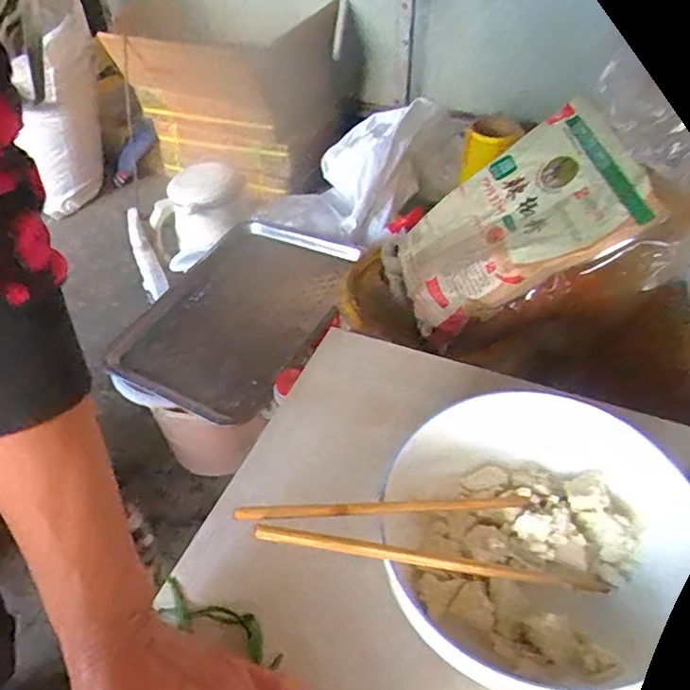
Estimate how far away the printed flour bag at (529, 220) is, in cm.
69.4
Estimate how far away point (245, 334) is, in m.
0.87
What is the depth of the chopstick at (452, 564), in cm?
33.6
